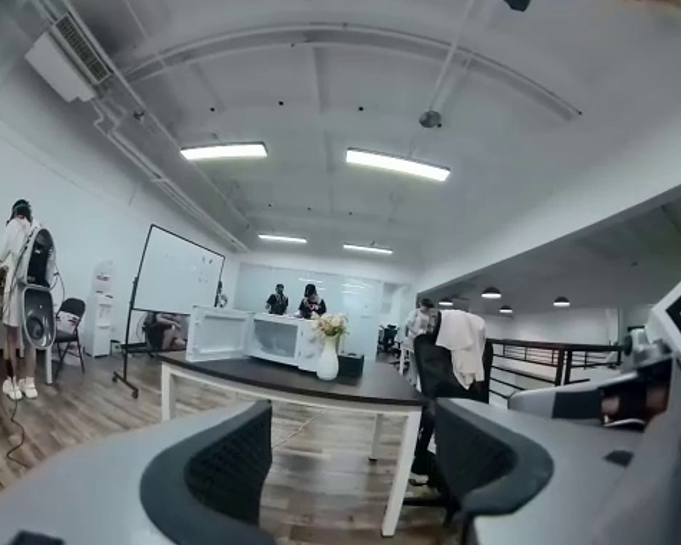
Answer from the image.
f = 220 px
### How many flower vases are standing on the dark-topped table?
There is one flower vase on the table.

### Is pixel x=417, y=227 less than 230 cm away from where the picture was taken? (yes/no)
No

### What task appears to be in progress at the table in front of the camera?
Possibly a microwave manipulation task

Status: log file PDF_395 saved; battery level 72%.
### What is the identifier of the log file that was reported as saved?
PDF_395

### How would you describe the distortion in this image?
The image shows strong wide-angle distortion, with straight lines appearing curved.

